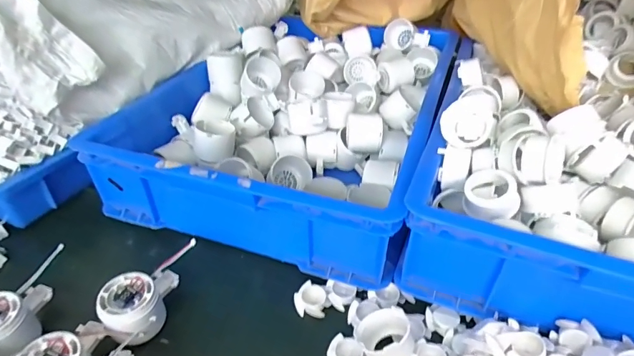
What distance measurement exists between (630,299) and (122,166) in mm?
555

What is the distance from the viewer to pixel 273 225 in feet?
1.473

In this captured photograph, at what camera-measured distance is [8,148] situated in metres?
0.529

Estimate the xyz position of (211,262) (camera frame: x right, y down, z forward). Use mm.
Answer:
(-128, 103, 488)

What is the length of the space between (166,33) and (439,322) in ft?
1.888

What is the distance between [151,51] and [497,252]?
1.855 feet

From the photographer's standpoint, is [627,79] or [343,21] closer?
[627,79]

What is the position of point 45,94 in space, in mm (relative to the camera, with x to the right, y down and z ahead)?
(-359, -111, 536)

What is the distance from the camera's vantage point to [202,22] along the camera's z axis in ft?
2.287

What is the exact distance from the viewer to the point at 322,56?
736 mm

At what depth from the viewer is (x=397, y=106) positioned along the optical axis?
0.647m

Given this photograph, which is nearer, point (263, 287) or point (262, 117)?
point (263, 287)

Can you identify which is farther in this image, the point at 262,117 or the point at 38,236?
the point at 262,117

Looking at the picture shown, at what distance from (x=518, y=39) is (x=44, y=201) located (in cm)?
67.4

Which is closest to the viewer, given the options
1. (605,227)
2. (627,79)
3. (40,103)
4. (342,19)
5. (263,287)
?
(605,227)

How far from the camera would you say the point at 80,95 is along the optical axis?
0.565 metres

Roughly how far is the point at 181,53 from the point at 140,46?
2.65 inches

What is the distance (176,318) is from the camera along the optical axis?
43.8cm

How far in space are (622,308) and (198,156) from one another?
531 millimetres

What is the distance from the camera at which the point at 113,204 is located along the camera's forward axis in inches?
22.07

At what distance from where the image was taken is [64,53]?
0.546m

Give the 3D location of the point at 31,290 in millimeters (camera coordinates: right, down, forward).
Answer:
(-313, 124, 439)

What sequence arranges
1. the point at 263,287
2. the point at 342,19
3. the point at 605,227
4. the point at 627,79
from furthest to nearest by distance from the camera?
the point at 342,19
the point at 627,79
the point at 263,287
the point at 605,227
